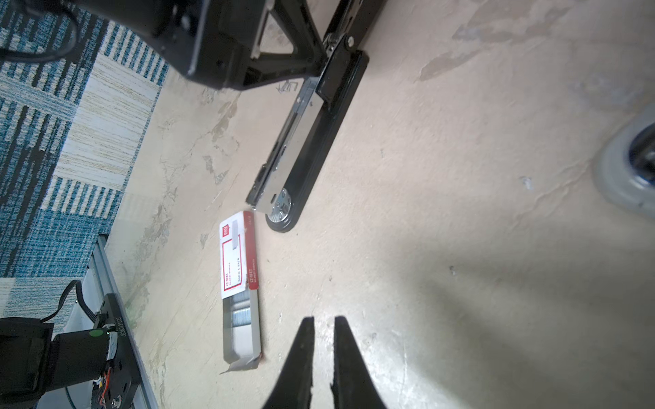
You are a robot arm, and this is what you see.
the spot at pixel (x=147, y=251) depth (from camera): 36.1 centimetres.
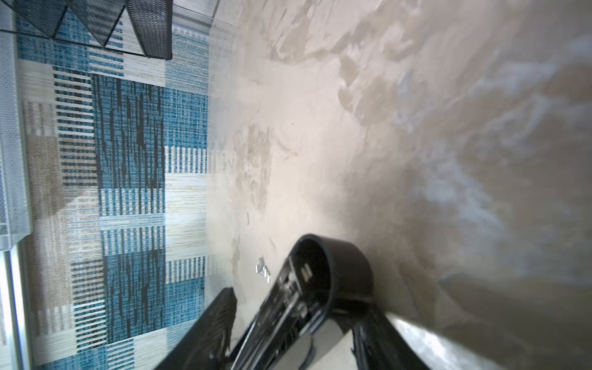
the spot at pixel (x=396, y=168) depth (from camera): 8.1 centimetres.
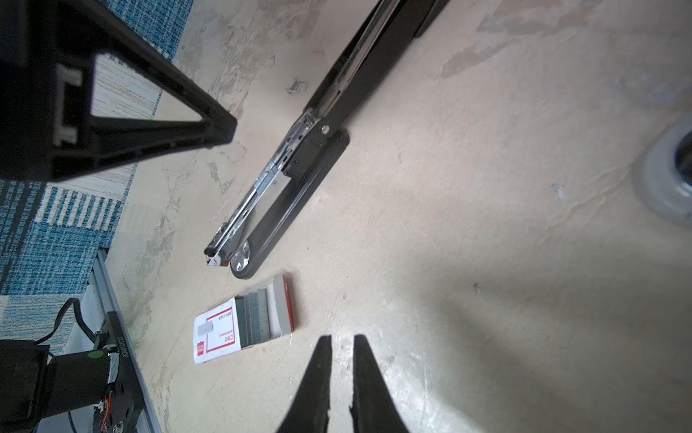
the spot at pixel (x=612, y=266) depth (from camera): 9.3 centimetres.
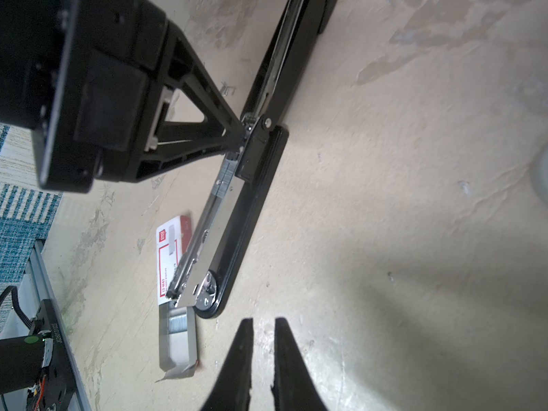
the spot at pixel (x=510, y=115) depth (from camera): 11.1 centimetres.
